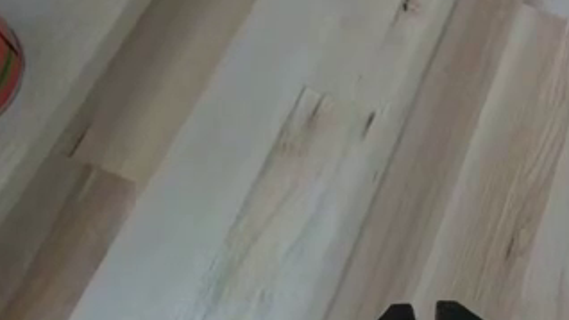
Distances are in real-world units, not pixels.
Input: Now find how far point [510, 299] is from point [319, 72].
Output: 14.5 cm
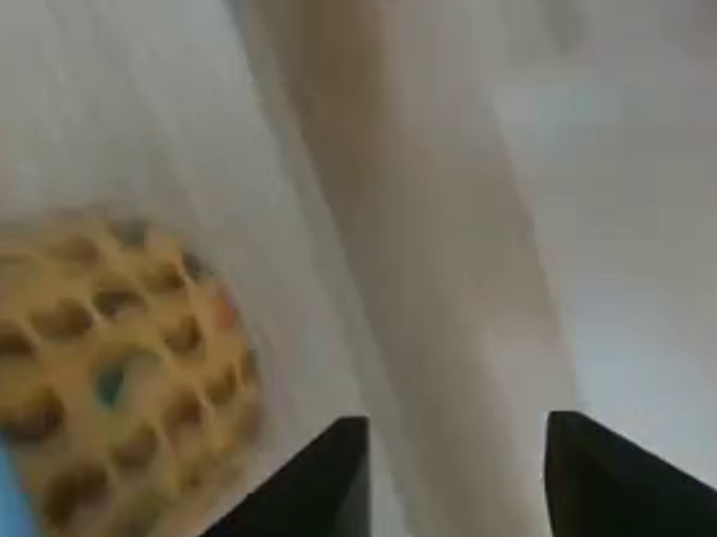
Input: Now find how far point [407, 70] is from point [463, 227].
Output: 3.3 cm
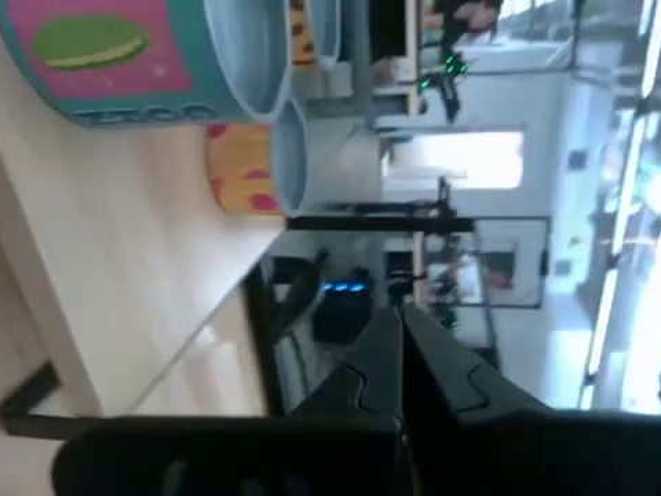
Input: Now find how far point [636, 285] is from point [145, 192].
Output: 344.7 cm
